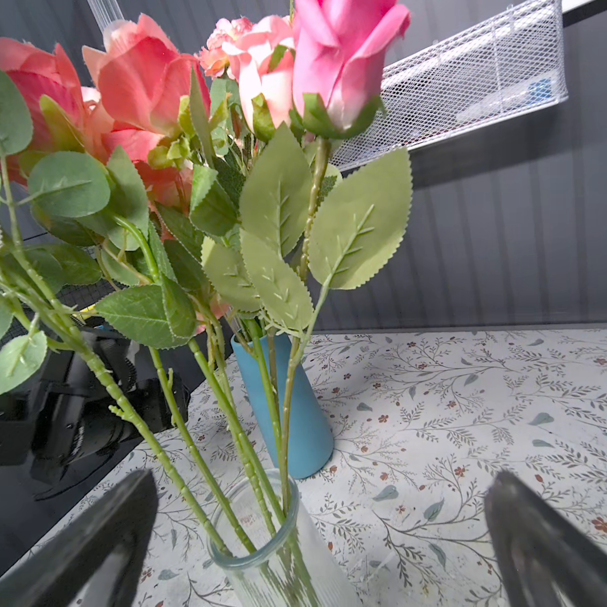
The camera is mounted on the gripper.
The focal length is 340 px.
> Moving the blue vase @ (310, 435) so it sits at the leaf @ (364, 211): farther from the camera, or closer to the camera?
Closer.
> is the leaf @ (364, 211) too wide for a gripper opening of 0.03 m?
Yep.
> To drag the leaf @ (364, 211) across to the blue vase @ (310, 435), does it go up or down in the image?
Down.
